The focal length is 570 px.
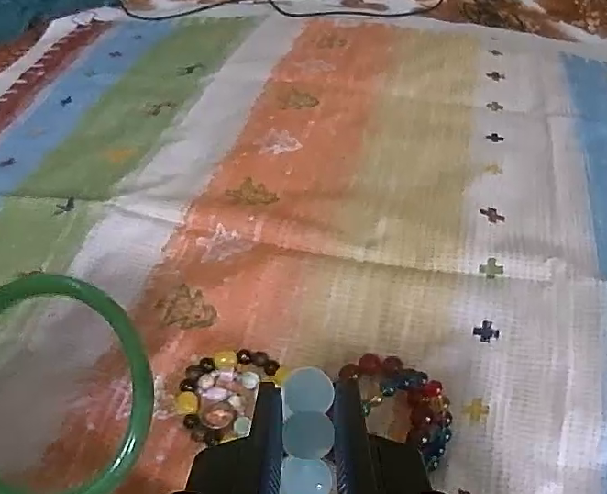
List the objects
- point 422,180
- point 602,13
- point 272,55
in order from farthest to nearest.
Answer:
point 602,13 > point 272,55 > point 422,180

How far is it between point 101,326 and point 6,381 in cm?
7.5

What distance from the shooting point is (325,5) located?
716mm

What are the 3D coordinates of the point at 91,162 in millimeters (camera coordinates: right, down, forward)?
(-196, -78, 493)

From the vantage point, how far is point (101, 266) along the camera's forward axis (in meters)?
0.40

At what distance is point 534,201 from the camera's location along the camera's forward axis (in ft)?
1.37

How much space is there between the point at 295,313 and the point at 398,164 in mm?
172

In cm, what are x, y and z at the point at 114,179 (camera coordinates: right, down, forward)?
(-16.5, -5.9, 47.0)

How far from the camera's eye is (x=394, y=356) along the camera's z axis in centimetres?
32.7

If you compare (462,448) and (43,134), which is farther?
(43,134)

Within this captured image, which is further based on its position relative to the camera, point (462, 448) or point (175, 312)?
point (175, 312)

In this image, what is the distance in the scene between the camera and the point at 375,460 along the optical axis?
9.1 centimetres

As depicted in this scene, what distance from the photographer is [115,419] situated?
0.30m

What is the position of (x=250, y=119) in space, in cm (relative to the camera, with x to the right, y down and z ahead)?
(-5.0, -12.0, 52.4)

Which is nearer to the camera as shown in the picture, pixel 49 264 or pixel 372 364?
pixel 372 364

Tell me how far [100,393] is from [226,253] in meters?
0.14

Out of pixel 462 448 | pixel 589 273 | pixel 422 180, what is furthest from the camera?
pixel 422 180

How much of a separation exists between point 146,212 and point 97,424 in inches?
7.34

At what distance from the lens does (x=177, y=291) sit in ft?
1.23

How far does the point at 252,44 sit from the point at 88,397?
1.540 ft

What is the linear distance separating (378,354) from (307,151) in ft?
0.70

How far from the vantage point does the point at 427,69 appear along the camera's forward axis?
576mm

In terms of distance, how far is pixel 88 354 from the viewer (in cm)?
33.7
